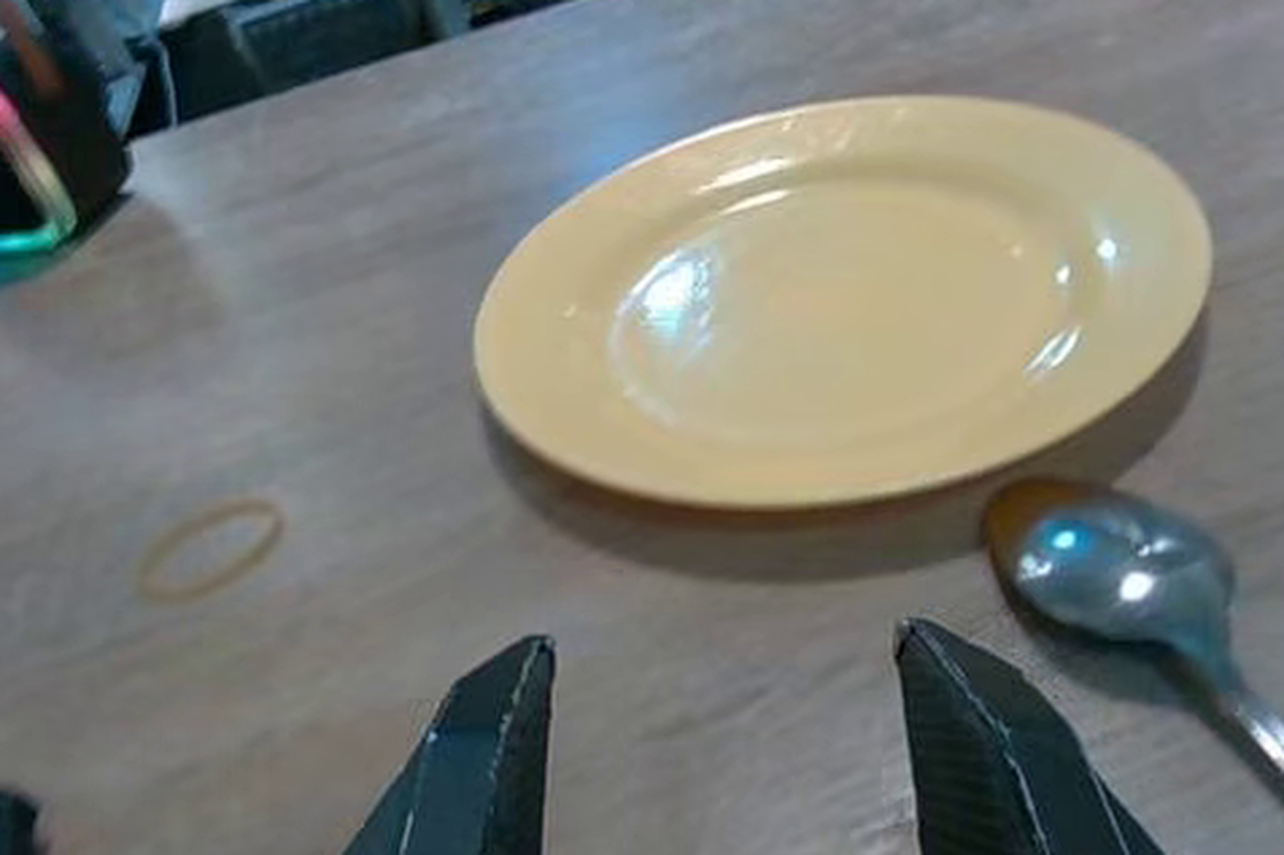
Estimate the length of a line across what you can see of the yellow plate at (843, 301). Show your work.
Real size ≈ 20.5 cm
Endpoints: (475, 354), (1209, 250)
Size in pixels = √((1209 − 475)² + (354 − 250)²) = 741 px
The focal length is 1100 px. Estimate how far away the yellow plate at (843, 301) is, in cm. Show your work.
Depth = focal length × real size ÷ size in pixels = 1100 × 20.5 ÷ 741 = 30.4 cm
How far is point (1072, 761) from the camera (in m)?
0.08
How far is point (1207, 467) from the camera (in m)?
0.25
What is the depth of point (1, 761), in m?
0.28
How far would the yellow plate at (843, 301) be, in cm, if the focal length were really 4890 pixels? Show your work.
Depth = focal length × real size ÷ size in pixels = 4890 × 20.5 ÷ 741 = 135.3 cm
